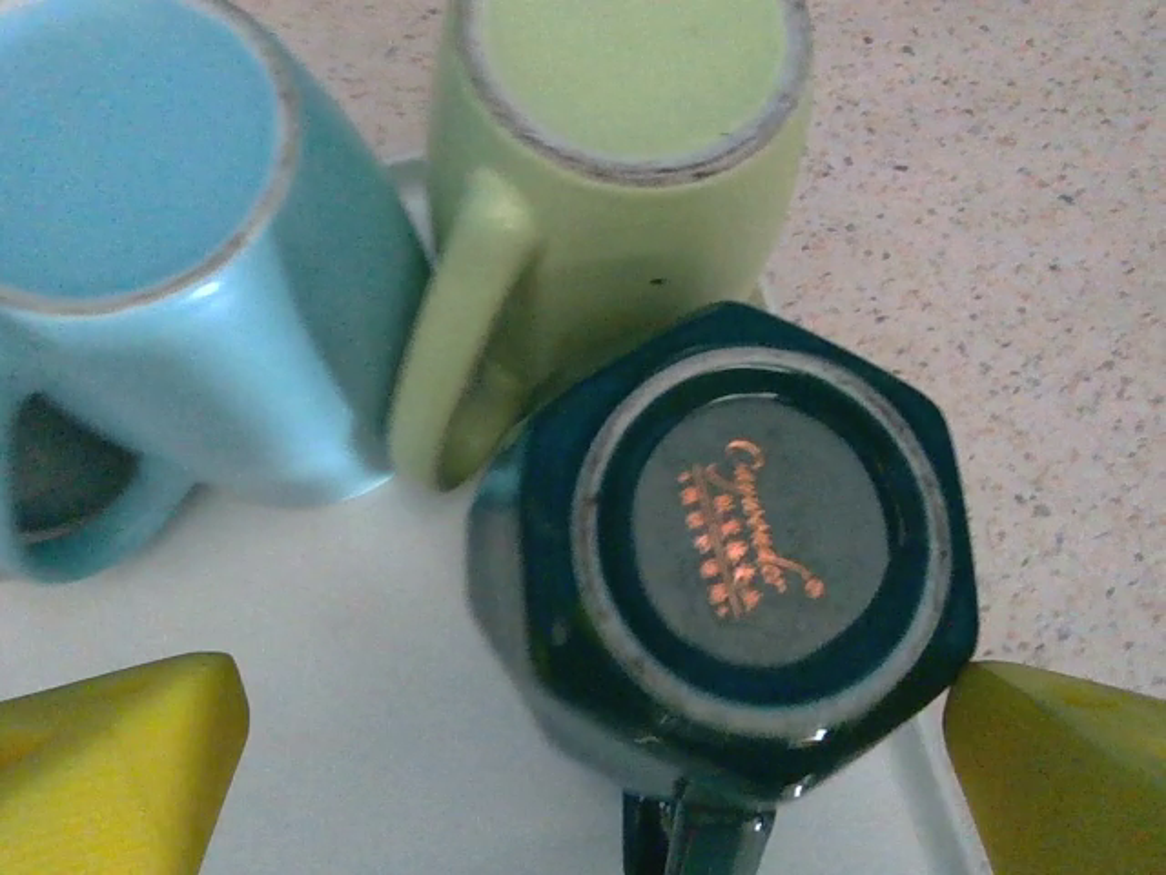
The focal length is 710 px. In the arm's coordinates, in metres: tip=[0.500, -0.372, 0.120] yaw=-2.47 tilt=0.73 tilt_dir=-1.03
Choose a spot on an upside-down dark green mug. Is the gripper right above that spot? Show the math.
Upside-down dark green mug: at (729, 549)
Spot straight below the gripper: (592, 697)
Gap right in the picture ≈ 0.015 m
Gap up in the picture ≈ 0.017 m
Picture right, in the arm's axes = (cos(yaw), sin(yaw)) = (cos(-2.47), sin(-2.47)) = (-0.783, -0.622)
Picture up, in the arm's axes = (-sin(yaw), cos(yaw)) = (0.622, -0.783)
Move = gap right * picture right + gap up * picture up = 0.015 * (-0.783, -0.622) + 0.017 * (0.622, -0.783) = (-0.001, -0.023) m
Target = tip + move = (0.500, -0.372) + (-0.001, -0.023) = (0.499, -0.395) m
Distance to move = sqrt((-0.001)^2 + (-0.023)^2) = 0.023 m
Lined up (within 0.02 m)? 0.023 >= 0.02, so no
